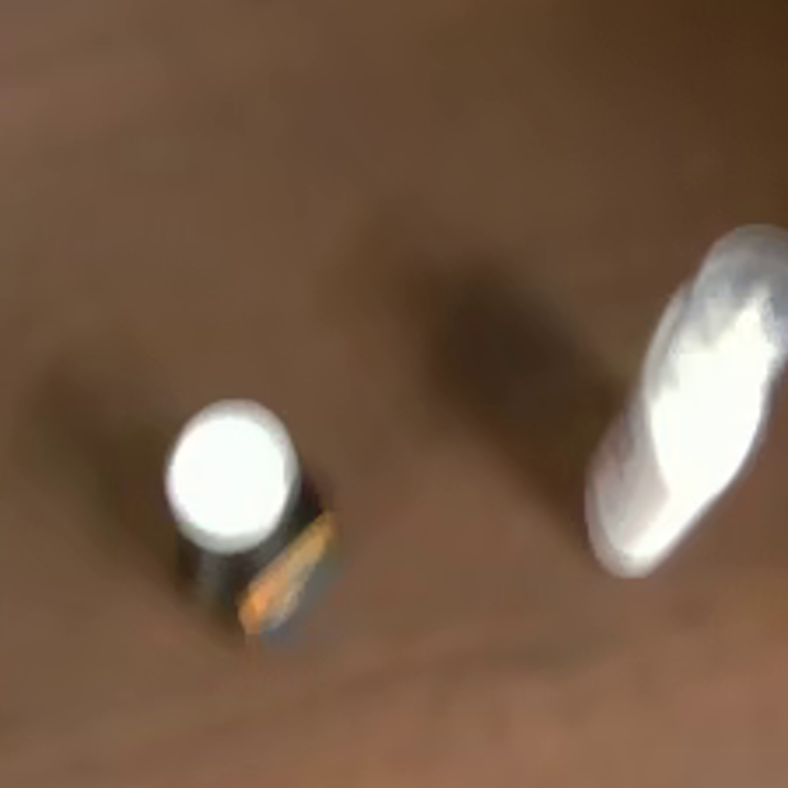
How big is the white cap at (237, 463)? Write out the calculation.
Actual span ≈ 3.9 cm
Edges: (197, 544), (265, 409)
Span in the image = sqrt((265 - 197)^2 + (544 - 409)^2) = 151 px
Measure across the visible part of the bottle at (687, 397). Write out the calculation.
Actual span ≈ 3.6 cm
Edges: (642, 375), (759, 432)
Span in the image = sqrt((759 - 642)^2 + (432 - 375)^2) = 130 px
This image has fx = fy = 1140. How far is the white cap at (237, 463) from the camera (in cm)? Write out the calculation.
Depth = focal length * actual span / span in the image = 1140 * 3.9 / 151 = 29.4 cm
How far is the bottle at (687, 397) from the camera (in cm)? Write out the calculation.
Depth = focal length * actual span / span in the image = 1140 * 3.6 / 130 = 31.6 cm
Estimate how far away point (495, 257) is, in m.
0.444
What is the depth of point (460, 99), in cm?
47.4
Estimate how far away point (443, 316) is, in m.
0.435
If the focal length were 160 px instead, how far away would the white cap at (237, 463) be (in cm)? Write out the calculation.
Depth = focal length * actual span / span in the image = 160 * 3.9 / 151 = 4.1 cm
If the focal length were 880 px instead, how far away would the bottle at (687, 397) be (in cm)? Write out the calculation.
Depth = focal length * actual span / span in the image = 880 * 3.6 / 130 = 24.4 cm
